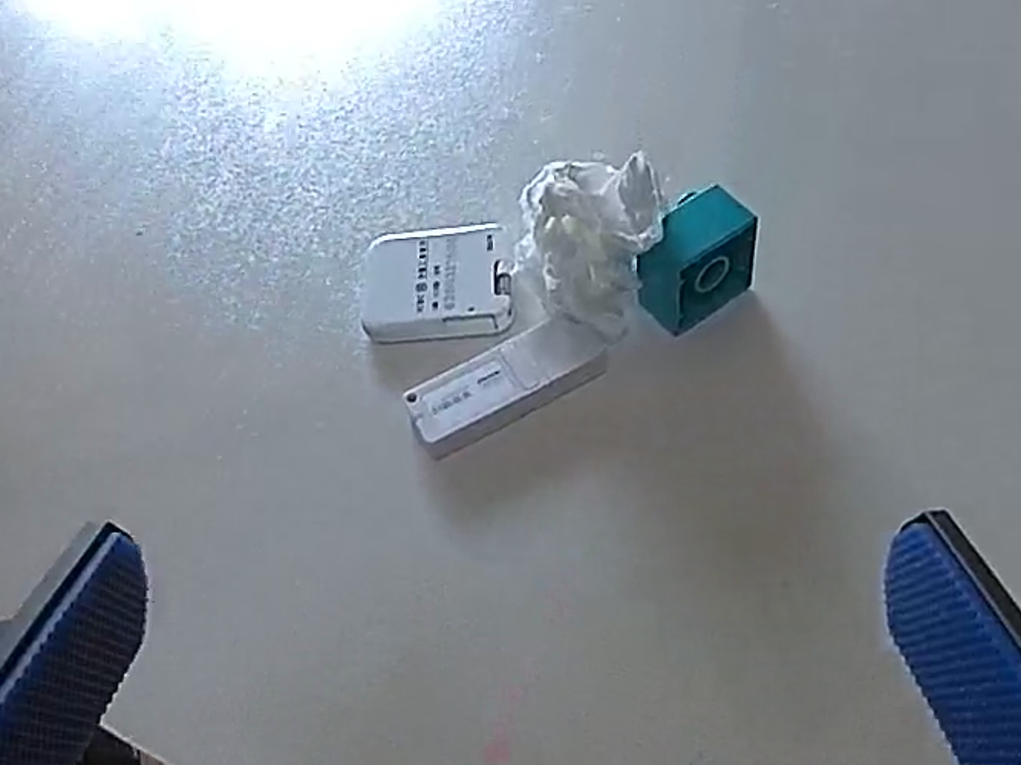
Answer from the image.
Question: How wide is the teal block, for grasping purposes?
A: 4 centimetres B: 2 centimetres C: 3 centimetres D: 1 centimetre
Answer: A: 4 centimetres

